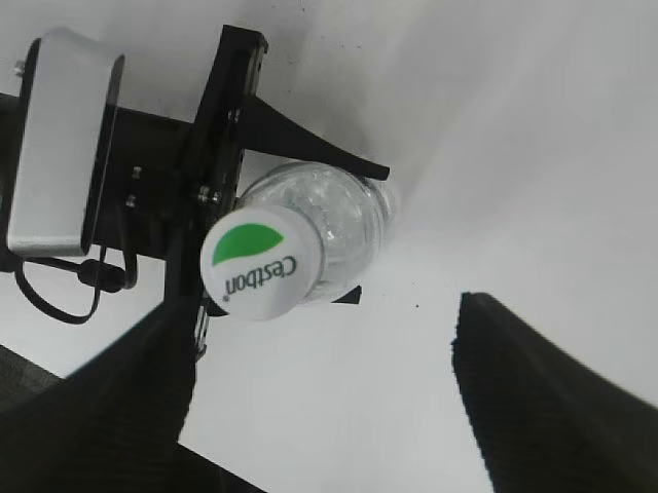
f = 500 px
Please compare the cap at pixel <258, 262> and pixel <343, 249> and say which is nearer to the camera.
cap at pixel <258, 262>
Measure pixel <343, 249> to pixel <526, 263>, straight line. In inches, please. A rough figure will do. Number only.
6
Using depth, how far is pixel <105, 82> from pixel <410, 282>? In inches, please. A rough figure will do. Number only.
9
